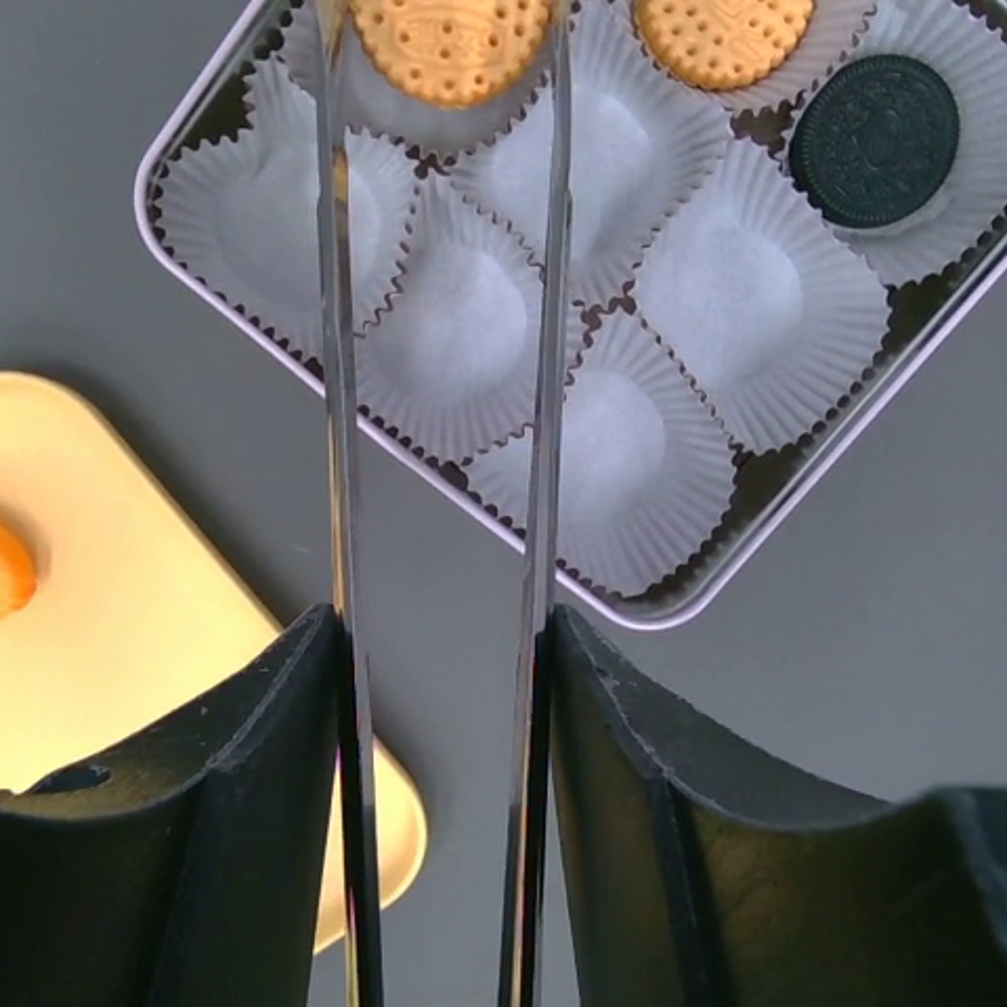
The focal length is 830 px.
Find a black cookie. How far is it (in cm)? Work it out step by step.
Pixel: (877, 137)
Edges: (824, 88), (933, 196)
Span in pixels = sqrt((933 - 824)^2 + (196 - 88)^2) = 153 px
True span ≈ 4.4 cm
Depth = focal length * true span / span in pixels = 830 * 4.4 / 153 = 23.9 cm
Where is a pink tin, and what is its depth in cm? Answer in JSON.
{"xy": [758, 487], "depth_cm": 23.1}
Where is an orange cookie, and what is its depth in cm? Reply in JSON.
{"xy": [445, 45], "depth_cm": 21.3}
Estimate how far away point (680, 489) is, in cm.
24.0
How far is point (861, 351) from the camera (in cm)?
22.6
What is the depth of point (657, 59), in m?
0.228
